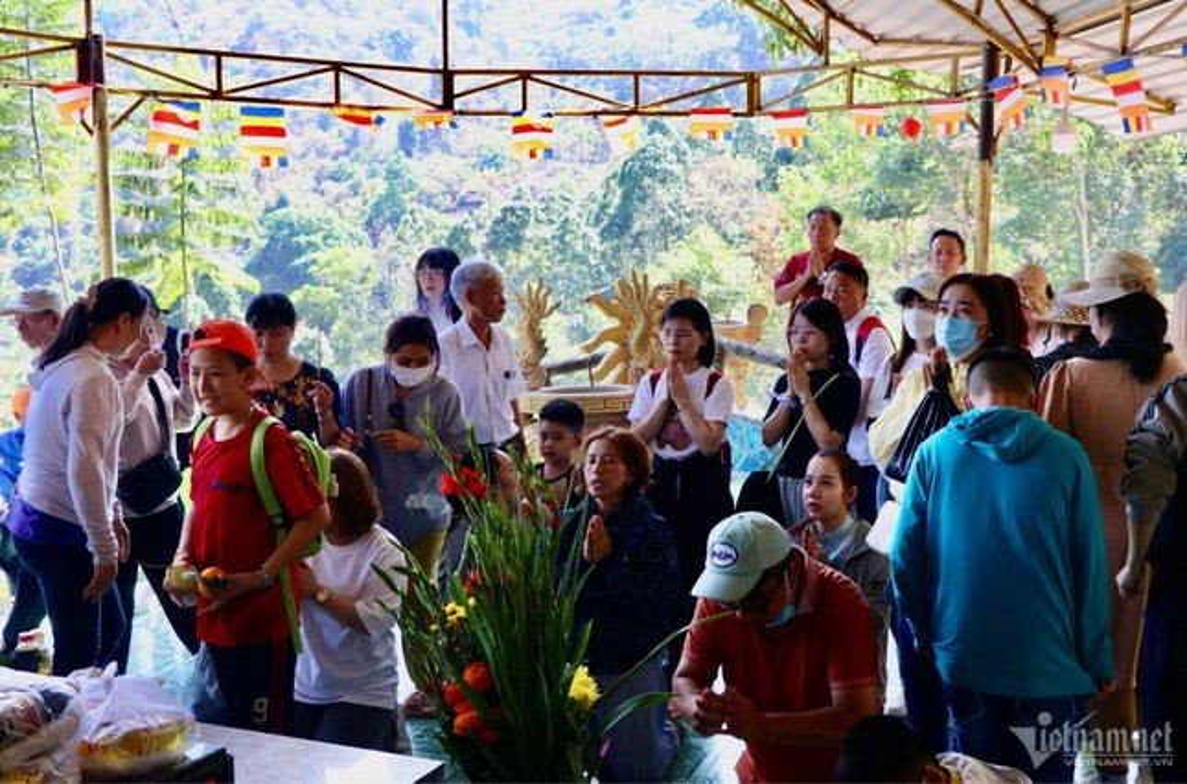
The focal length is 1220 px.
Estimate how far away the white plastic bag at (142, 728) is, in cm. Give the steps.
Edge pixels: (80, 724), (195, 724)
Real size: about 15.3 cm
Apparent size = 195 - 80 = 115 px
Depth = focal length * real size / apparent size = 1220 * 15.3 / 115 = 162.3 cm
